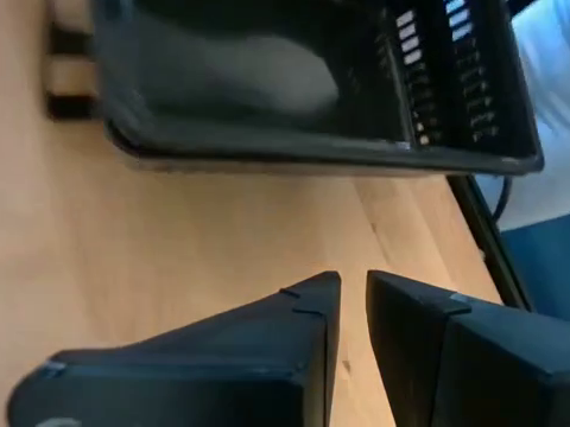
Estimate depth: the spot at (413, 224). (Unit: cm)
25.1cm.
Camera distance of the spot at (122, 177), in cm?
16.5cm.
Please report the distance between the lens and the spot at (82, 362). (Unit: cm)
3.5cm.
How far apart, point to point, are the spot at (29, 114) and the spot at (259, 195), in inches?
3.9in.
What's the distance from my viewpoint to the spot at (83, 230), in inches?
5.9in.
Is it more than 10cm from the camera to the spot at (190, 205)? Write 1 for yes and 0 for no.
1
